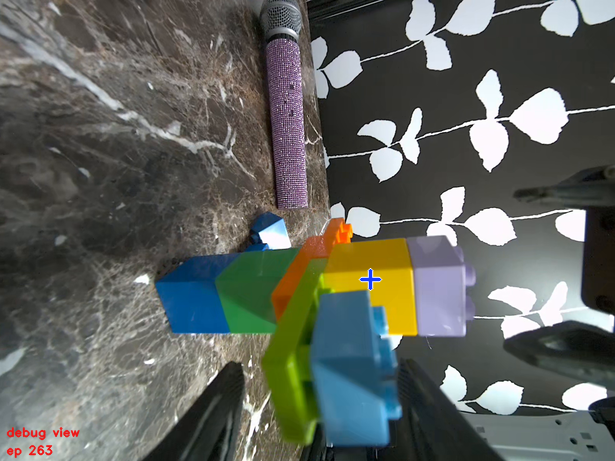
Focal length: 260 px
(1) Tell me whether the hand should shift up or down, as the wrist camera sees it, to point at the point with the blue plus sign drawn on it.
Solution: up
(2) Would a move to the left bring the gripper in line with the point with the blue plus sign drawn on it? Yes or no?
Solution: No
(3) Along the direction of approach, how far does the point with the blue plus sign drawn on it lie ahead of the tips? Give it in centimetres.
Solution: 2.6
